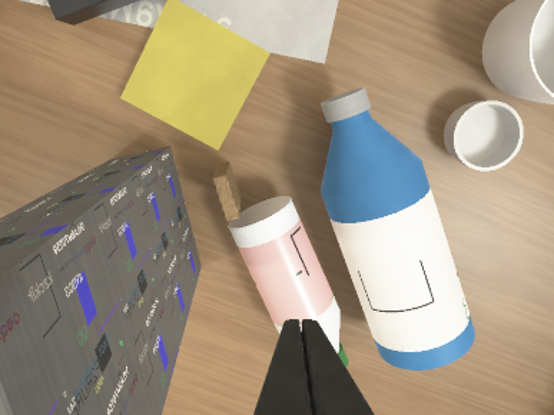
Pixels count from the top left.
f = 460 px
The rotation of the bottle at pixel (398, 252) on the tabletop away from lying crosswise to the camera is 70°.
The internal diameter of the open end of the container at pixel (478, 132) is 0.04 m.
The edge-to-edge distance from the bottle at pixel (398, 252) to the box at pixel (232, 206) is 0.06 m.
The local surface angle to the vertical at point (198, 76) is 90°.
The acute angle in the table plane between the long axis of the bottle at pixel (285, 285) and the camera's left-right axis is 67°.
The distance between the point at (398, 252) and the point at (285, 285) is 0.08 m.
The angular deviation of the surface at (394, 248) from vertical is 80°.
